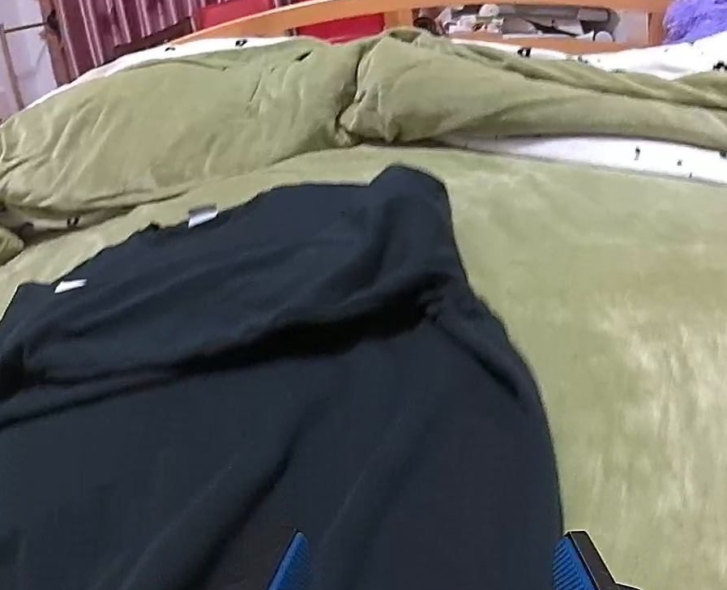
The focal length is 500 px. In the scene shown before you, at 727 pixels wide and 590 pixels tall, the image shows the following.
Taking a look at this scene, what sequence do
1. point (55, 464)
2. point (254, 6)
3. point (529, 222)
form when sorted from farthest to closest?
point (254, 6) → point (529, 222) → point (55, 464)

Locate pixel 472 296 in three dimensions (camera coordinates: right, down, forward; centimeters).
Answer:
(7.0, 0.0, 32.2)

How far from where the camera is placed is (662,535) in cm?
17.3

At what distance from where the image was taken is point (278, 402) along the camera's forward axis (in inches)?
11.24

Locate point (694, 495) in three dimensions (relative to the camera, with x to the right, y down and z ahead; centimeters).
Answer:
(15.7, 8.9, 18.5)

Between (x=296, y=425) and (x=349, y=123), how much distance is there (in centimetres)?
57.0

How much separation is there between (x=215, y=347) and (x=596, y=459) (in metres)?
0.248

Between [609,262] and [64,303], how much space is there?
47.9 centimetres

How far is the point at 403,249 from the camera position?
0.371 metres

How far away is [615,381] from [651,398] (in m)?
0.024

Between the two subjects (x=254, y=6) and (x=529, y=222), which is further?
(x=254, y=6)

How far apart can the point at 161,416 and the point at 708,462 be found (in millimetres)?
326

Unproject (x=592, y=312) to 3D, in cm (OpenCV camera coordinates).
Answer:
(15.4, 0.7, 31.5)

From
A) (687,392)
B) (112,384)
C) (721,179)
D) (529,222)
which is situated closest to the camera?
(687,392)

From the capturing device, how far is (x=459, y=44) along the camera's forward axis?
2.457 feet

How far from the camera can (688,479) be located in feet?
0.634

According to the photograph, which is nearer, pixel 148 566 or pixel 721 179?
pixel 148 566

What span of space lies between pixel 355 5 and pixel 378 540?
1119 mm

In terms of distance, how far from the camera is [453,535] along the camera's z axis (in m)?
0.191

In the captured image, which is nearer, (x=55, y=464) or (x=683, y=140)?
(x=55, y=464)

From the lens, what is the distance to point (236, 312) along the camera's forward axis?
14.53 inches

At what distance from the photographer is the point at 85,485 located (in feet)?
0.861

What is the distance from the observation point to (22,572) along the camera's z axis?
207mm
